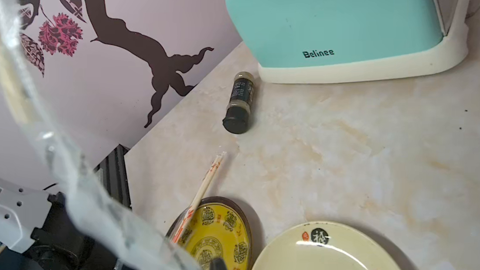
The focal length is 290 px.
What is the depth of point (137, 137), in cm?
76.4
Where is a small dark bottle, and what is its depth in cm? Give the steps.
Position in the image: (240, 100)
Edge pixels: (234, 134), (251, 74)
Span in the image = √((251 - 234)² + (134 - 74)²) = 62 px
True span ≈ 11.4 cm
Depth = focal length · true span / span in the image = 290 · 11.4 / 62 = 53.3 cm
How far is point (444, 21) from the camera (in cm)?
30.9
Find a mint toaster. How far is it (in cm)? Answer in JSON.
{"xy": [338, 4], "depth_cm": 33.2}
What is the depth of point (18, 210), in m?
0.368
